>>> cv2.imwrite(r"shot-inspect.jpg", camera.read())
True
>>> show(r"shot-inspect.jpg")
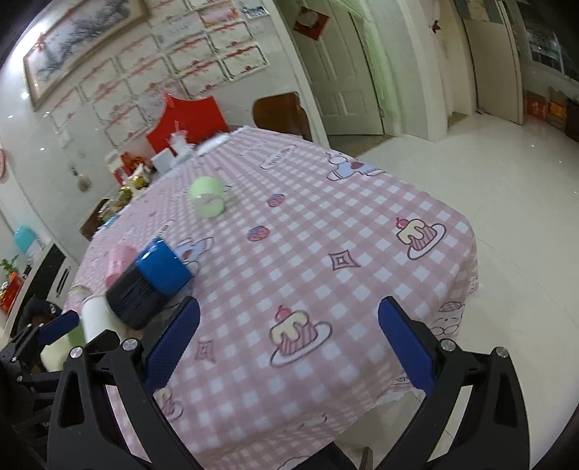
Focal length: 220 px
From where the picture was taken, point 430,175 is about 1314 millimetres away.
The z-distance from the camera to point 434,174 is 1303 millimetres.
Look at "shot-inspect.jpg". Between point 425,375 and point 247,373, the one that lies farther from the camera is point 247,373.
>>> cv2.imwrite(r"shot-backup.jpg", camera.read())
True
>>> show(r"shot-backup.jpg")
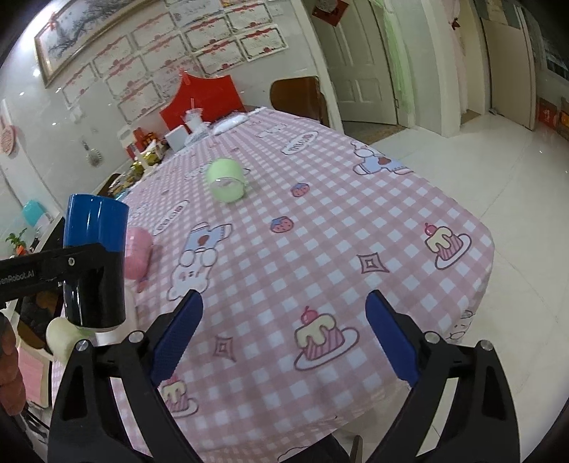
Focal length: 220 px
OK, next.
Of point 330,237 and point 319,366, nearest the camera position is point 319,366.
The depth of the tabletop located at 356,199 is 249 millimetres.
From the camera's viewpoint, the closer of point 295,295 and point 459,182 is point 295,295.
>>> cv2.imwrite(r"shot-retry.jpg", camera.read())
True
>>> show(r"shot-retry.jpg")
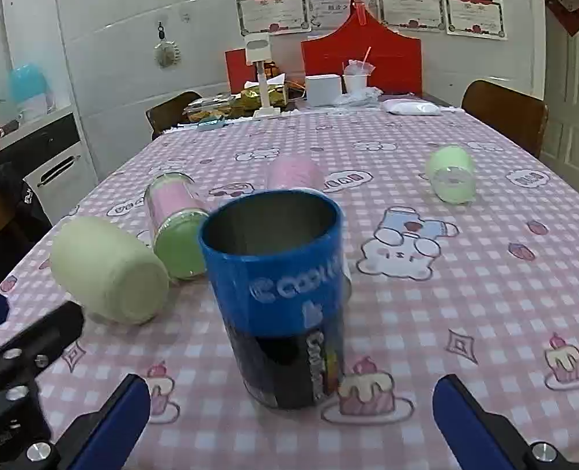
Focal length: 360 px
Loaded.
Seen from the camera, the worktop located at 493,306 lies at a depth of 243 millimetres.
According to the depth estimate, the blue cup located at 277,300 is 144 millimetres from the camera.
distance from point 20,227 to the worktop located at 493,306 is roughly 1281 millimetres
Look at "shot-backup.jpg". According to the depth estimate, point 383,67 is 1458 millimetres from the camera.
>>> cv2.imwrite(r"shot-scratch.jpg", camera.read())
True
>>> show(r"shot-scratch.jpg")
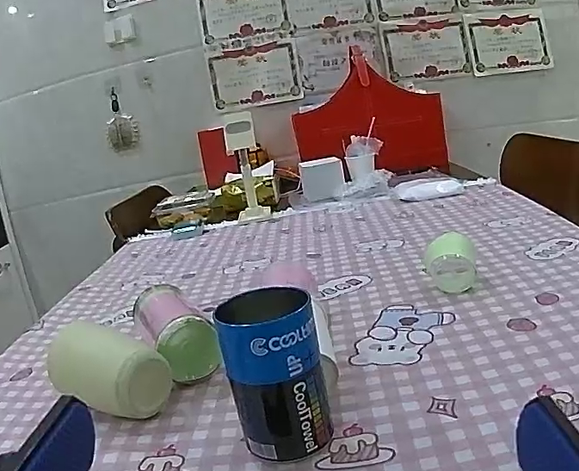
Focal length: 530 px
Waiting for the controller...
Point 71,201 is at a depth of 1716 millimetres.
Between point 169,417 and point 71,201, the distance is 1462 millimetres.
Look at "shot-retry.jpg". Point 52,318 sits 122 millimetres from the camera.
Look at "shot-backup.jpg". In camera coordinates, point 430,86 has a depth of 1276 millimetres.
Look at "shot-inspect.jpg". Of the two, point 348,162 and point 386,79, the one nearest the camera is point 348,162.
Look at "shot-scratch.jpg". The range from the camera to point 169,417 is 431 millimetres.
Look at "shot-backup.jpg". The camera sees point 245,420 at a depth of 122 millimetres.
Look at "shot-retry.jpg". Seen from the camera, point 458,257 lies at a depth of 305 millimetres.
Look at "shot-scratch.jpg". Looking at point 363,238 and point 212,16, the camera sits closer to point 363,238.
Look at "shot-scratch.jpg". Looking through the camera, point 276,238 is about 962 millimetres away.
